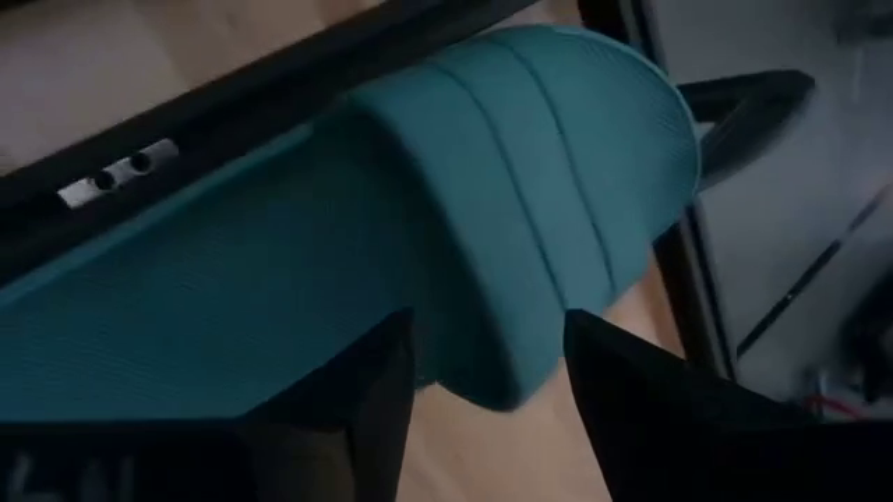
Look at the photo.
What is the Euclidean distance from the gripper fingertips to the bin at <489, 356>? Answer in cm.
Answer:
I'd put it at 1.5 cm.
